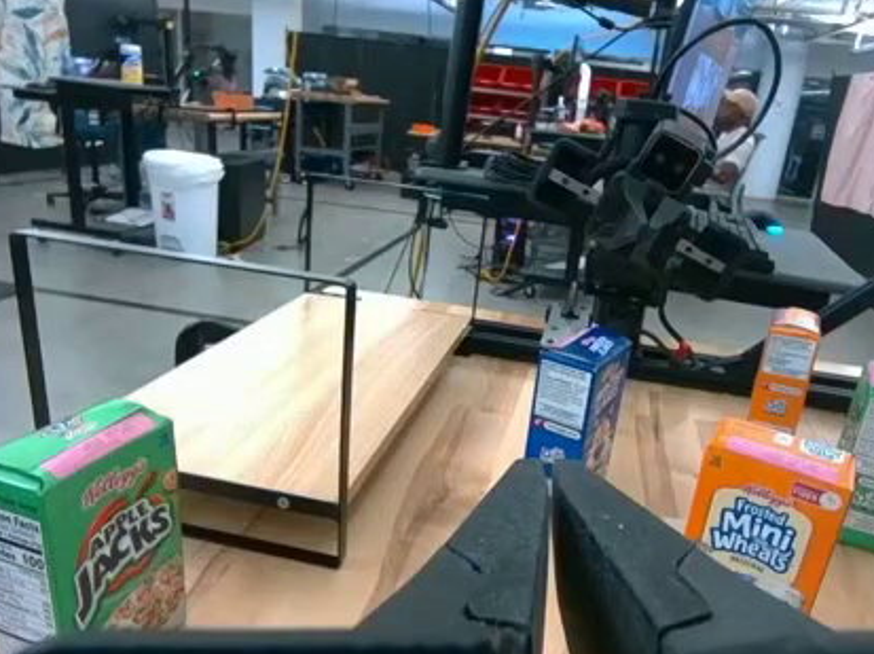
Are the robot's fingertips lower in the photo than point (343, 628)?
No.
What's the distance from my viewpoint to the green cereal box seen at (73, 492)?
About 27.0 cm from the camera.
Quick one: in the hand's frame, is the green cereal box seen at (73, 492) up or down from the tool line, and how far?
About 8.3 cm down.
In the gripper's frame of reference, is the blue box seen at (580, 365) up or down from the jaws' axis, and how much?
Move the gripper 9.7 cm down.
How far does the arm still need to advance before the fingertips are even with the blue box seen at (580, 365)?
Looks like 32.8 cm.
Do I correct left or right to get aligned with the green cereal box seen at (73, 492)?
From what I can see, left.
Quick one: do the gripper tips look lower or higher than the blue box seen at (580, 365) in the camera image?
The gripper tips are lower in the camera image.
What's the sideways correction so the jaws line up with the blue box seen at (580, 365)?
Maybe 5.1 cm to the right.
